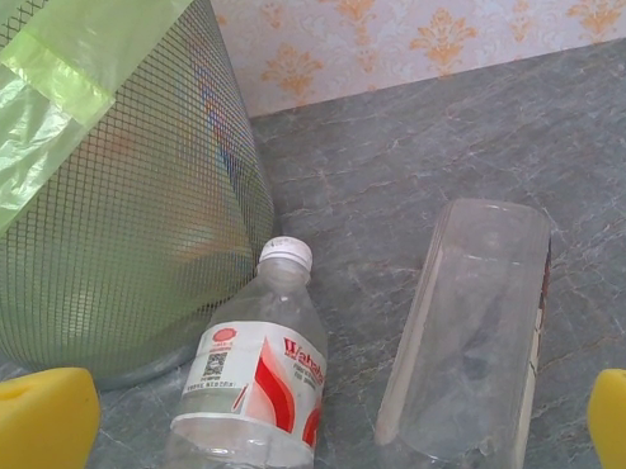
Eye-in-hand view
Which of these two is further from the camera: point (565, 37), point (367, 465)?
point (565, 37)

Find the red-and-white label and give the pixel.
(254, 388)

